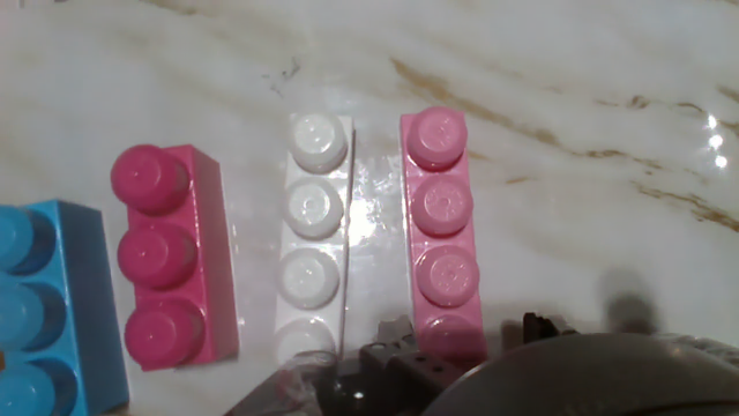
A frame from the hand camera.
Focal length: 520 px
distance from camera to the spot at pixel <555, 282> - 0.26 m
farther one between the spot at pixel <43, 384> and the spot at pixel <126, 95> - the spot at pixel <126, 95>
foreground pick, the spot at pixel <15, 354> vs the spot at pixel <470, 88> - the spot at pixel <15, 354>
